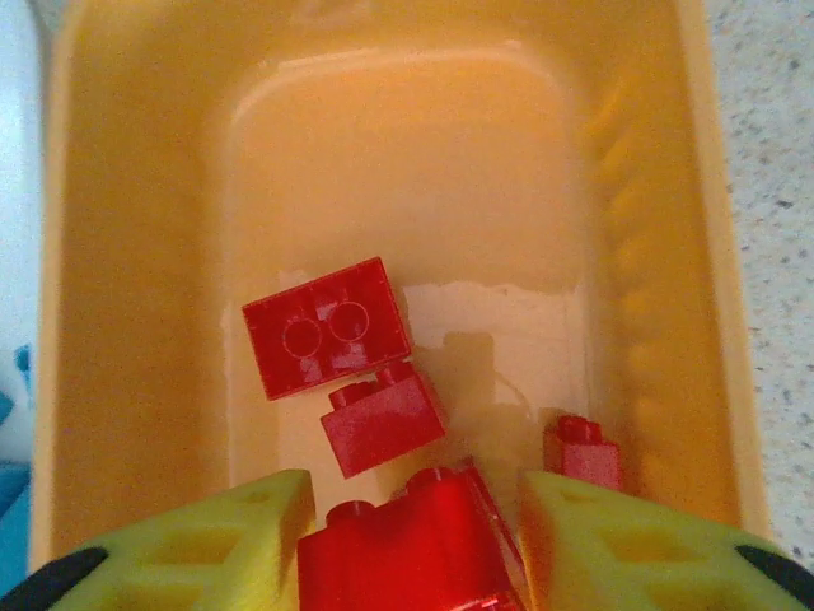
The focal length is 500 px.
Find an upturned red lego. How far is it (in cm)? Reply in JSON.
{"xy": [327, 327], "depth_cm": 15.5}
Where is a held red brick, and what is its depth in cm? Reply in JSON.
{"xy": [407, 554], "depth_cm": 8.7}
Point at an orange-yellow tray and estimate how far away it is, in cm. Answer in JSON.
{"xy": [76, 255], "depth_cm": 13.0}
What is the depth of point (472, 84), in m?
0.18
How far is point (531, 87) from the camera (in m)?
0.18
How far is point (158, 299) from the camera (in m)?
0.16
